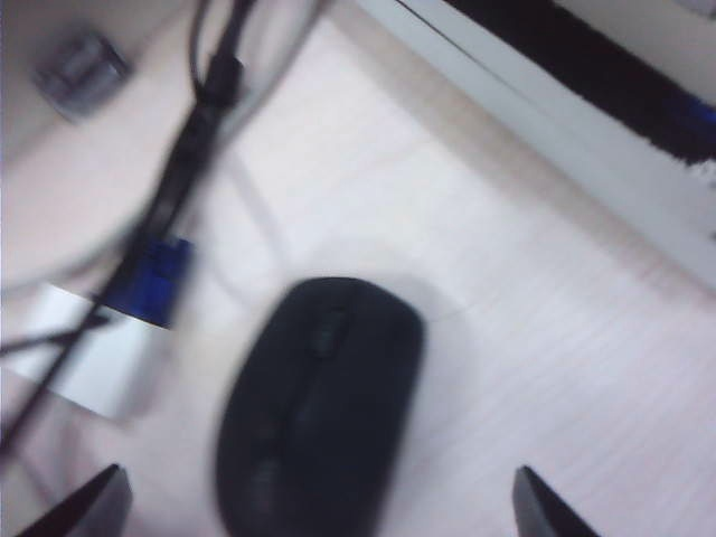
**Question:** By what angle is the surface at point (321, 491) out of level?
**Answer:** ~19 deg.

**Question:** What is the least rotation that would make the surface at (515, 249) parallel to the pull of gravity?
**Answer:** ~90 deg.

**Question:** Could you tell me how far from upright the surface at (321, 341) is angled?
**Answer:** ~76 deg.

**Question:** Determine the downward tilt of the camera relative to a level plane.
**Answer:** ~65 deg.

